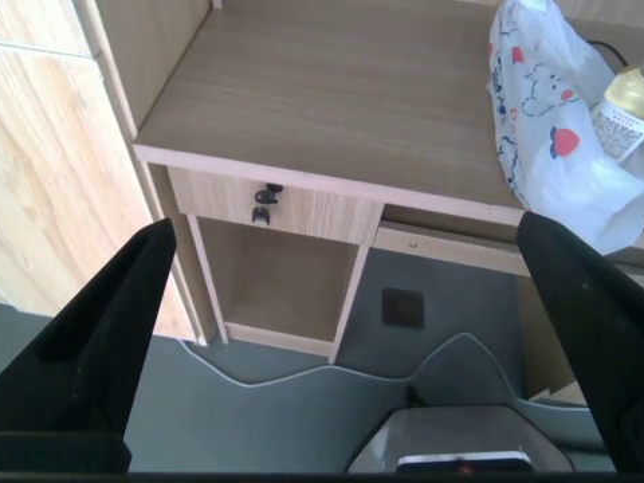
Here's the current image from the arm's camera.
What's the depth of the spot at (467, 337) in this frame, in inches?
Roughly 49.6 in
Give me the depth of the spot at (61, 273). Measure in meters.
Roughly 0.959 m
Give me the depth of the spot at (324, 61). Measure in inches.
Roughly 26.0 in
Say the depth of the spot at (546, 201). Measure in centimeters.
Roughly 47.2 cm
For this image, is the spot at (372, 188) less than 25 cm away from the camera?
No
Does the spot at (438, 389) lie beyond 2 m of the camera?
No
